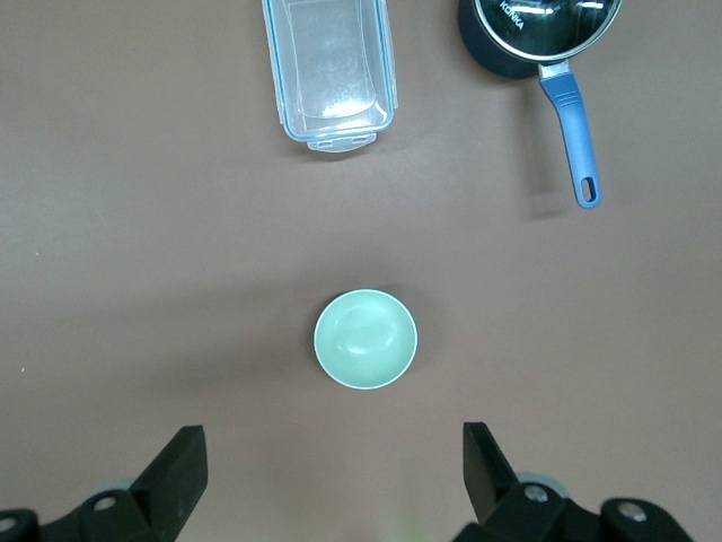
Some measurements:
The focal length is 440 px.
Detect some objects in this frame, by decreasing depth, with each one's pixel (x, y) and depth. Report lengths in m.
- mint green bowl: [364, 339]; 0.612 m
- clear plastic food container: [332, 61]; 0.519 m
- blue saucepan: [511, 38]; 0.503 m

